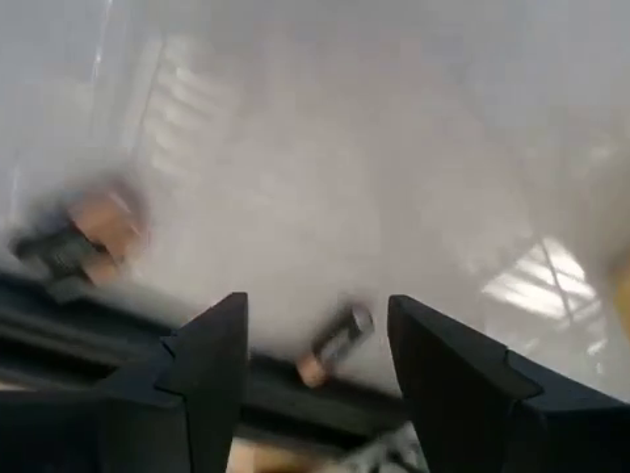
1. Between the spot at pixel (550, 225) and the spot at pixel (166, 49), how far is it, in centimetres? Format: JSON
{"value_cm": 14.1}
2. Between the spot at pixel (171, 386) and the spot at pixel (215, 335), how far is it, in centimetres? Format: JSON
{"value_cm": 1.9}
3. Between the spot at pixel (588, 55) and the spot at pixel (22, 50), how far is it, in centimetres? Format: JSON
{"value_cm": 15.0}
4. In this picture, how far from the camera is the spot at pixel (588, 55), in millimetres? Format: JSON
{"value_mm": 118}
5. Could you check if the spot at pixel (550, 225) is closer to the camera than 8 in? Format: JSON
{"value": true}
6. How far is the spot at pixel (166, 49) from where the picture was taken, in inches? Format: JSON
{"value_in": 4.3}
